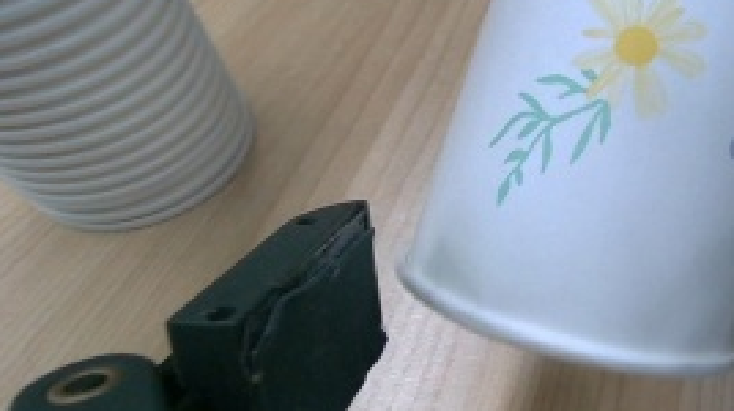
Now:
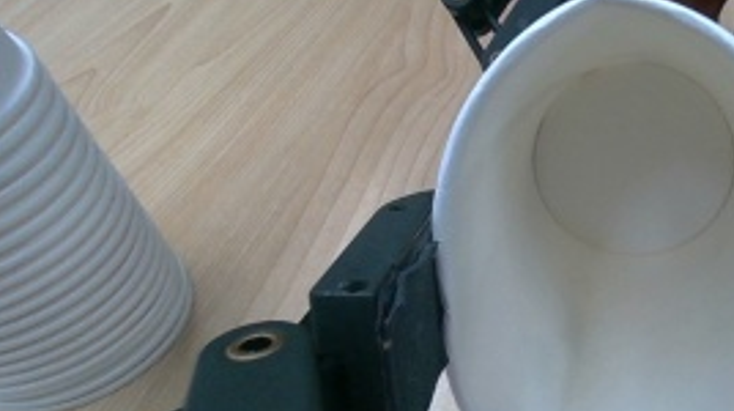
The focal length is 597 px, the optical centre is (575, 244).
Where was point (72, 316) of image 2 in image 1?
[131, 122]
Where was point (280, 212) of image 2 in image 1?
[343, 53]
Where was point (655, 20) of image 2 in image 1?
out of view
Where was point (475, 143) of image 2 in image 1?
moved
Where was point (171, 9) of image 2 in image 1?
out of view
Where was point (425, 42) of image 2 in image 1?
out of view
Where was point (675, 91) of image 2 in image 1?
out of view
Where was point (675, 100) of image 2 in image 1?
out of view
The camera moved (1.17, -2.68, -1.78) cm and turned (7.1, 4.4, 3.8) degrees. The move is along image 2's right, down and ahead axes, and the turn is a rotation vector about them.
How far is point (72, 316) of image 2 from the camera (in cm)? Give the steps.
Match in image 1: (131, 122)
Lens distortion: small
Without the rotation = (131, 122) rotated by (-7.1, -4.4, -3.8) degrees = (58, 225)
Disparity in y = 225 - 316 = -91 px
Pixels from centre = 225 - 244 = -19 px
Depth = (focal length * move down - pixels from centre * move ahead) / disparity = (597 * (-2.68) - (-19) * (-1.78)) / (-91) = (-1599.96 - 33.82) / (-91) = -1633.78 / (-91) = 18.0 cm
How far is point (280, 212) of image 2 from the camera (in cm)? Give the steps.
Match in image 1: (343, 53)
Lens distortion: small
Without the rotation = (343, 53) rotated by (-7.1, -4.4, -3.8) degrees = (287, 144)
Disparity in y = 144 - 212 = -68 px
Pixels from centre = 144 - 244 = -100 px
Depth = (focal length * move down - pixels from centre * move ahead) / disparity = (597 * (-2.68) - (-100) * (-1.78)) / (-68) = (-1599.96 - 178) / (-68) = -1777.96 / (-68) = 26.1 cm
